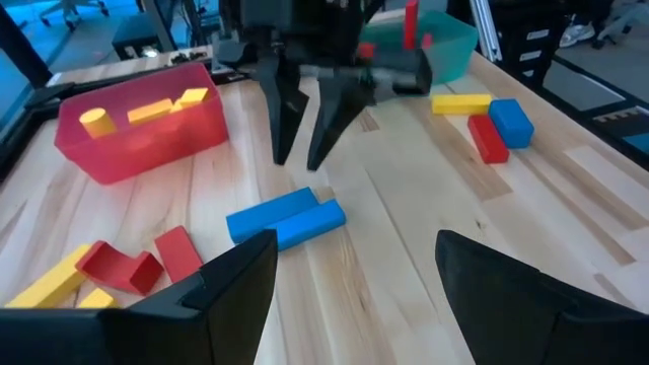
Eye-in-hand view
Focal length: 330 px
Right or left: which direction should I push the yellow oblong block at <51, 289> to close its gap with the photo's centre line? -> Right.
Would the red block at <494, 152> have to move rightward in the image to sit directly above or below the long blue oblong block at <322, 218>? -> No.
A curtain drawn across the picture starting from the left side would cover which first, the red block at <494, 152> or the long blue oblong block at <322, 218>? -> The long blue oblong block.
